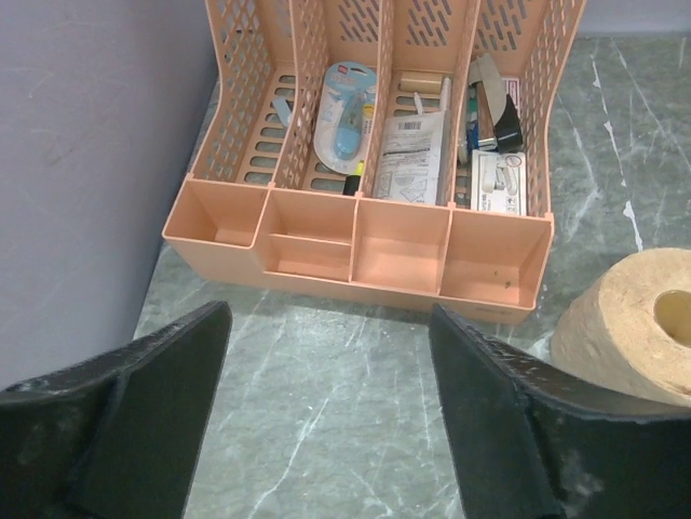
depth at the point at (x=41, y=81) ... 31.8cm.
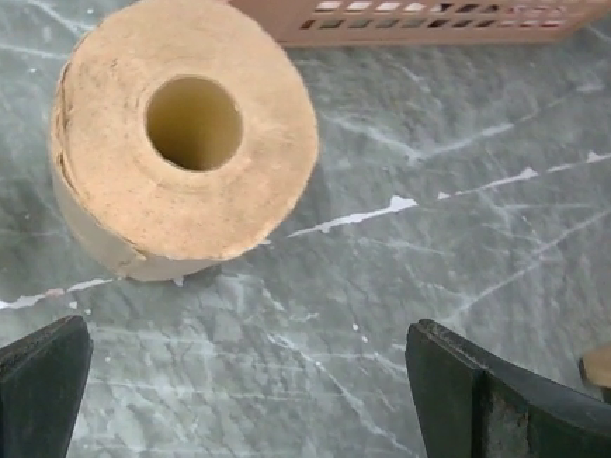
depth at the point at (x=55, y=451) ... 11.6cm.
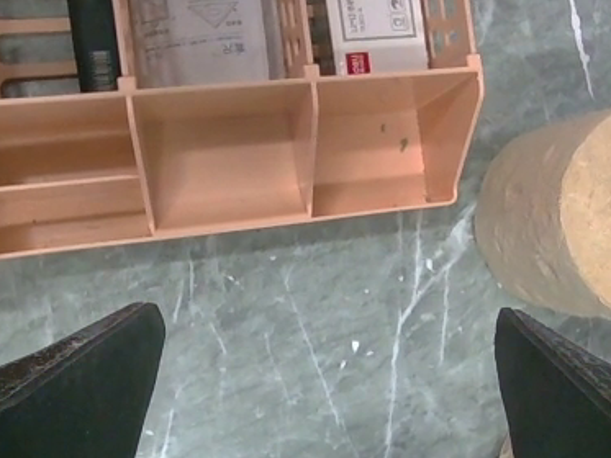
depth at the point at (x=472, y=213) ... 39.6cm.
